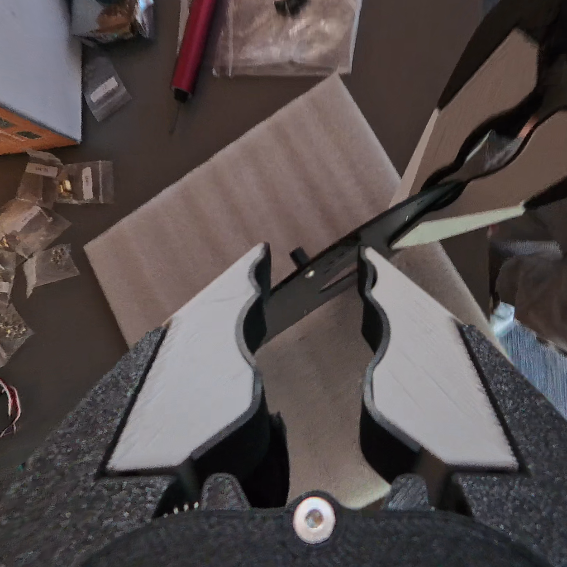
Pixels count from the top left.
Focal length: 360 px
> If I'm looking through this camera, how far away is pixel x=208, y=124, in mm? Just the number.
337
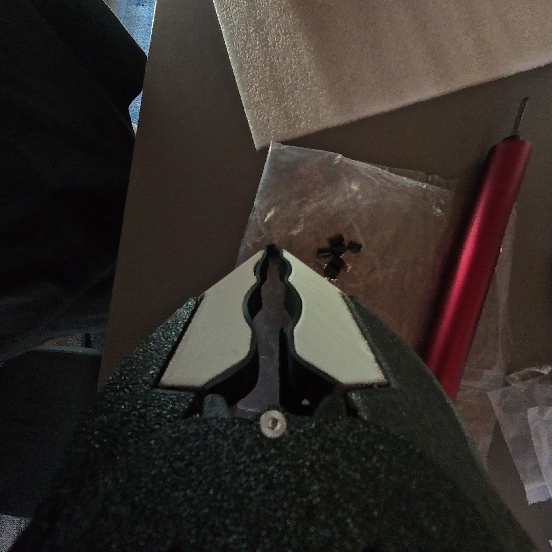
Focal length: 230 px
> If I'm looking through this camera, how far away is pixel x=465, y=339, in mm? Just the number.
129
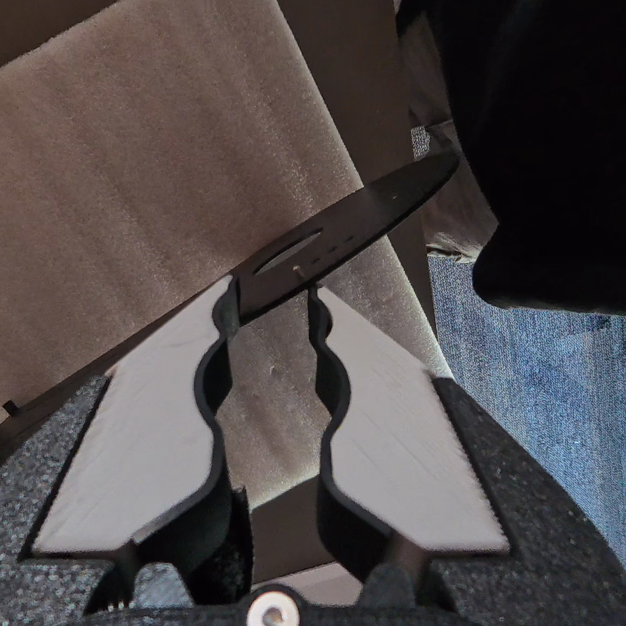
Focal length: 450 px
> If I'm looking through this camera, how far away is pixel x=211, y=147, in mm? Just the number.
270
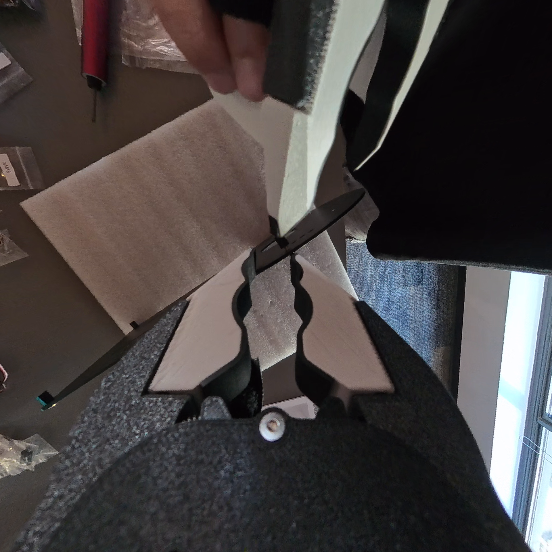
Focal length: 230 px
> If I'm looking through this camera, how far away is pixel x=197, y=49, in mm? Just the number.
74
